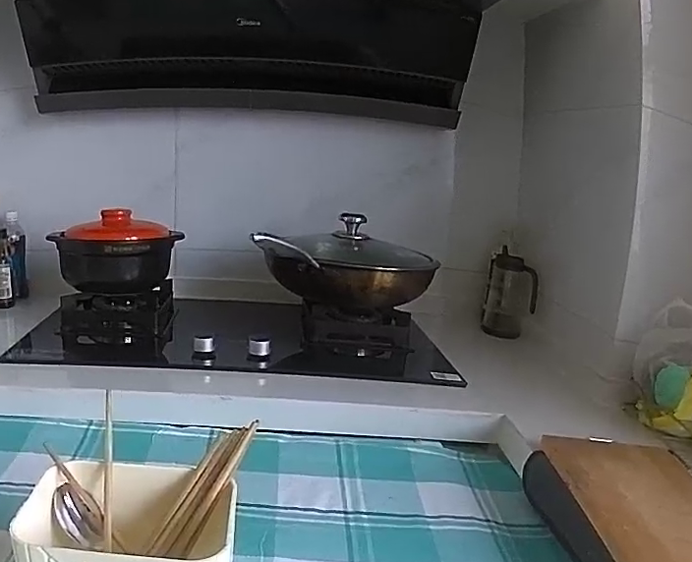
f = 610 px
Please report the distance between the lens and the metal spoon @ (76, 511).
0.438 metres
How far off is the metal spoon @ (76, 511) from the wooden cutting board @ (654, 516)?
0.602 metres
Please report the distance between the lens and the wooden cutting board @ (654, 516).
0.583 metres
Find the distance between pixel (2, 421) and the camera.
0.746 metres
